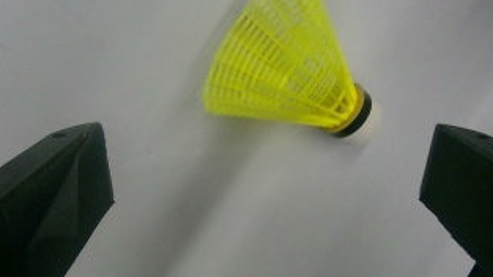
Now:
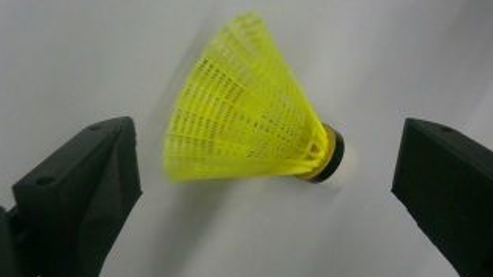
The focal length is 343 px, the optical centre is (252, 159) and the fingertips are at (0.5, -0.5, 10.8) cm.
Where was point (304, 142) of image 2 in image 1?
[332, 100]
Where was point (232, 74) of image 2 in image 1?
[270, 31]
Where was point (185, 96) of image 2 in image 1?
[224, 50]
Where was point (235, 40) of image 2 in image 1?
out of view
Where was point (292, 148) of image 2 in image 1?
[320, 105]
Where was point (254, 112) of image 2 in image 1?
[288, 69]
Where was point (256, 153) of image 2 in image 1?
[287, 107]
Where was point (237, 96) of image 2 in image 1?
[272, 53]
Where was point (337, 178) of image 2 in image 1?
[362, 134]
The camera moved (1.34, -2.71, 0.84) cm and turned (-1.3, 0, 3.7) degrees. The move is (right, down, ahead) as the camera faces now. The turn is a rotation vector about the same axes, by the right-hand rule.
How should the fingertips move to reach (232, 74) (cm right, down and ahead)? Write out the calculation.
Match in image 1: (270, 31)
Lens distortion: small
With the camera's turn undone = (270, 31) rotated by (1.3, 0, -3.7) degrees = (262, 21)
Parallax in y = 21 - 74 = -53 px
Pixels from centre = 21 - 159 = -138 px
Depth = (focal length * move down - pixels from centre * move ahead) / parallax = (343 * (-2.71) - (-138) * 0.84) / (-53) = (-929.53 - (-115.92)) / (-53) = -813.61 / (-53) = 15.4 cm
Right of the camera = (x - centre x) * depth / focal length = (232 - 252) * 15.4 / 343 = -0.9 cm
Down from the camera = (y - centre y) * depth / focal length = (74 - 159) * 15.4 / 343 = -3.8 cm
Offset = (right, down, depth) - fingertips = (-0.9, -3.8, 15.4) - (0.5, -0.5, 10.8) = (-1.4, -3.3, 4.6) cm
Between the fingers? no
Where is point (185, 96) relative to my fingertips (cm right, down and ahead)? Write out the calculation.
Match in image 1: (224, 50)
Lens distortion: small
With the camera's turn undone = (224, 50) rotated by (1.3, 0, -3.7) degrees = (217, 43)
Parallax in y = 43 - 96 = -53 px
Pixels from centre = 43 - 159 = -116 px
Depth = (focal length * move down - pixels from centre * move ahead) / parallax = (343 * (-2.71) - (-116) * 0.84) / (-53) = (-929.53 - (-97.44)) / (-53) = -832.09 / (-53) = 15.7 cm
Right of the camera = (x - centre x) * depth / focal length = (185 - 252) * 15.7 / 343 = -3.1 cm
Down from the camera = (y - centre y) * depth / focal length = (96 - 159) * 15.7 / 343 = -2.9 cm
Offset = (right, down, depth) - fingertips = (-3.1, -2.9, 15.7) - (0.5, -0.5, 10.8) = (-3.6, -2.4, 4.9) cm
Between the fingers? no
